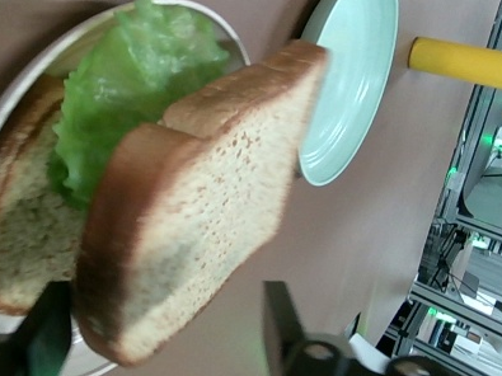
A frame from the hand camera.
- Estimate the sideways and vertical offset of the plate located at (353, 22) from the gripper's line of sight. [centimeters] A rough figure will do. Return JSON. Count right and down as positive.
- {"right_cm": 15, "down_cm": -12}
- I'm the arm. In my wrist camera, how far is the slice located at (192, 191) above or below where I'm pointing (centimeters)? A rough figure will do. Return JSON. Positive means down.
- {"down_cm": -4}
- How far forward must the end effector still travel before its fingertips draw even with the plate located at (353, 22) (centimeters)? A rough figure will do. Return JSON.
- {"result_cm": 30}
